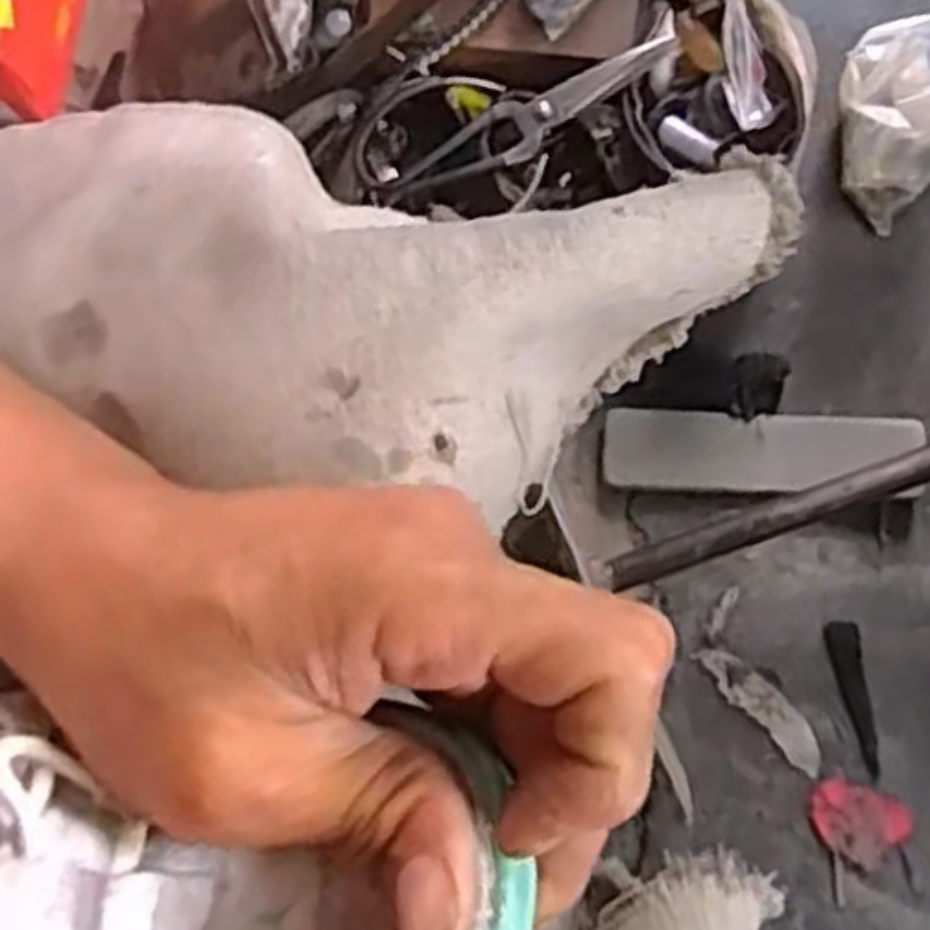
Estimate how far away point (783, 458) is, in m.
0.74
